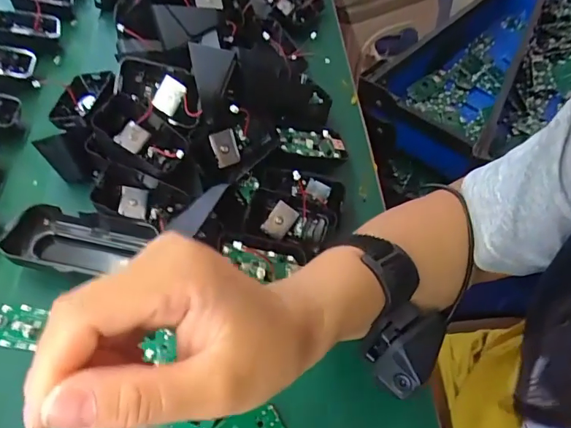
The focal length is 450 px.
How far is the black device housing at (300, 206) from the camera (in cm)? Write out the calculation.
Endpoints: (243, 187), (344, 187)
Actual span ≈ 8.2 cm
Span in the image = 344 - 243 = 101 px
Depth = focal length · actual span / span in the image = 450 · 8.2 / 101 = 36.5 cm
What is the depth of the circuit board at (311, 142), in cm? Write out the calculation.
Endpoints: (279, 142), (345, 145)
Actual span ≈ 5.8 cm
Span in the image = √((345 - 279)² + (145 - 142)²) = 66 px
Depth = focal length · actual span / span in the image = 450 · 5.8 / 66 = 39.5 cm
